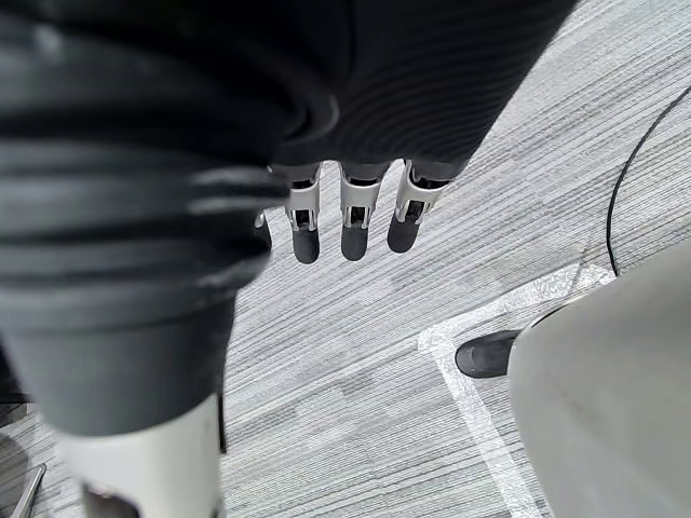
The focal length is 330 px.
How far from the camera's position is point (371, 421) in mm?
597

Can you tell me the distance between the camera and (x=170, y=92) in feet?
0.130

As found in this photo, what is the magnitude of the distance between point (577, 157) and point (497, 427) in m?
0.450

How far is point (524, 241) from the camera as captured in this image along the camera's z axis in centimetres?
52.8

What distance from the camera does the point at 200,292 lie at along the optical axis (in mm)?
51

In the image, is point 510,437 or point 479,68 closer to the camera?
point 479,68

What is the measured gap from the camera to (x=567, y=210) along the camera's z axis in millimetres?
512

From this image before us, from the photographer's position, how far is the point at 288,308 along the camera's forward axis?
68.8 centimetres

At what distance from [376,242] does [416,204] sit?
483 mm

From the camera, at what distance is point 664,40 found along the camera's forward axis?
48.1 cm

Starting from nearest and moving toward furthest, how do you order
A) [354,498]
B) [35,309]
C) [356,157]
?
[35,309] → [356,157] → [354,498]

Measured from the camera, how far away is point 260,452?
2.268ft

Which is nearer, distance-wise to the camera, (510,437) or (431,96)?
(431,96)

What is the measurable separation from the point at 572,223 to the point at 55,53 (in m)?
0.623

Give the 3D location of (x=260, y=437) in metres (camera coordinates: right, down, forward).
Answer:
(-0.157, 0.349, 0.694)

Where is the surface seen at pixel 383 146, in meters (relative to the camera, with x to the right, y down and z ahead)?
(0.012, -0.030, 0.077)

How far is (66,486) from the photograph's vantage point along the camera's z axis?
0.907m

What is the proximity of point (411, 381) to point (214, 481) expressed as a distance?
1.818 ft

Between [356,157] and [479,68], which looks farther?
[356,157]

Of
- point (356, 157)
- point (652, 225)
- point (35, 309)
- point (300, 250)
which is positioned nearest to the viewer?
point (35, 309)

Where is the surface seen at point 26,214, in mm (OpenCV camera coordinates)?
(-38, -7, 39)

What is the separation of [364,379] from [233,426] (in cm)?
33.7

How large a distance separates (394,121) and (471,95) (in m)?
0.015
